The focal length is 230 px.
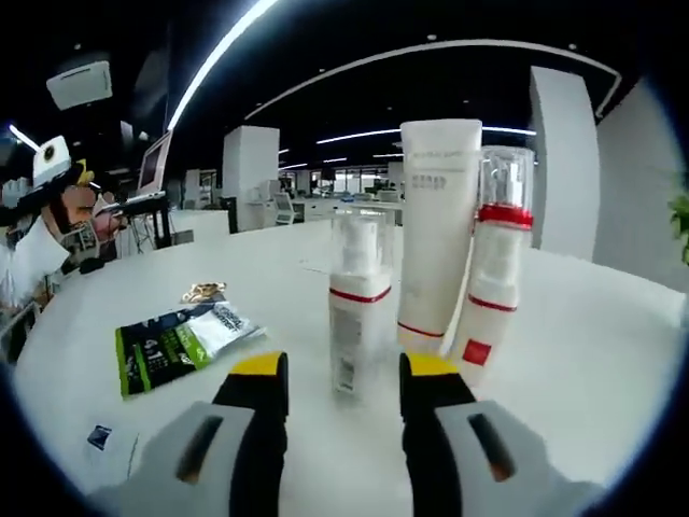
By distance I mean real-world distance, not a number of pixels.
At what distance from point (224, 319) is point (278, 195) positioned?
142.76 inches

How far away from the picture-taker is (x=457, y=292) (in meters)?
0.145

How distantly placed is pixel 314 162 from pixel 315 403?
5648 mm

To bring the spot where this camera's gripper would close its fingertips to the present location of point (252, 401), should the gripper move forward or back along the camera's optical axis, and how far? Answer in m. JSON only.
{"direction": "back", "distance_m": 0.062}

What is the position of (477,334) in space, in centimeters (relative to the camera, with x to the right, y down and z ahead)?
(7.2, 4.1, 10.1)

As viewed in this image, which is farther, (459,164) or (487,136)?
(487,136)

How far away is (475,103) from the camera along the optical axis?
258.4 cm

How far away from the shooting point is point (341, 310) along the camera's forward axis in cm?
11.6

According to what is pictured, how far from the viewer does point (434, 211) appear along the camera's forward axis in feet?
0.458

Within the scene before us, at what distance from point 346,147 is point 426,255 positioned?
5.315 meters

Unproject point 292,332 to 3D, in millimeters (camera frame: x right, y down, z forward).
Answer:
(-51, 75, 214)

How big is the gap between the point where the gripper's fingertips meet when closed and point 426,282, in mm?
65

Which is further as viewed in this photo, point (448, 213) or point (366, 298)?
point (448, 213)

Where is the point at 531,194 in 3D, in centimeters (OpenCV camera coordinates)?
(11.9, -4.0, 10.2)

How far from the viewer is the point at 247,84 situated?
8.273 feet

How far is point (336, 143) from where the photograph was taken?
4.842m

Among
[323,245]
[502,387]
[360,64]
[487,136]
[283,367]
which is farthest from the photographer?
[487,136]

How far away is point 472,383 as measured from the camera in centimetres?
10.7

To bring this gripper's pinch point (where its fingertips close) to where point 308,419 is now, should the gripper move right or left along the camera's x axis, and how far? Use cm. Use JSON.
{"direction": "left", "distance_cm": 3.3}

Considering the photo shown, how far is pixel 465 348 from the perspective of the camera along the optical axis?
0.353ft

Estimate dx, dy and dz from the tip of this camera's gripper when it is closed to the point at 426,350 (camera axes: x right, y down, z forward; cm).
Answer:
(5.6, 1.9, 3.4)

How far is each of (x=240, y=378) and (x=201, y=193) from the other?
6.159 m

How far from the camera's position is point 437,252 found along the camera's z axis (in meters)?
0.143

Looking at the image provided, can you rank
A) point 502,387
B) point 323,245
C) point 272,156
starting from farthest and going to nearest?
1. point 272,156
2. point 323,245
3. point 502,387

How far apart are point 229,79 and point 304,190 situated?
10.546 ft

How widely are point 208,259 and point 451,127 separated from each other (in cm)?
51.4

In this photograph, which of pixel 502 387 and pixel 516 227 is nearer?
pixel 516 227
